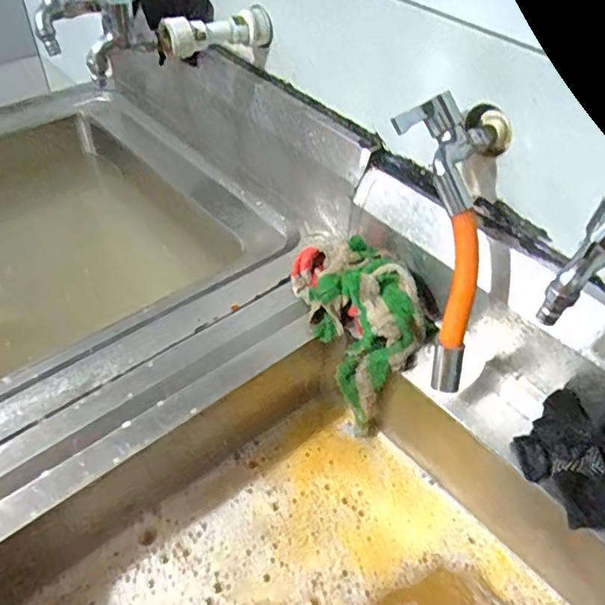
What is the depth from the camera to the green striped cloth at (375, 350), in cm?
62.8
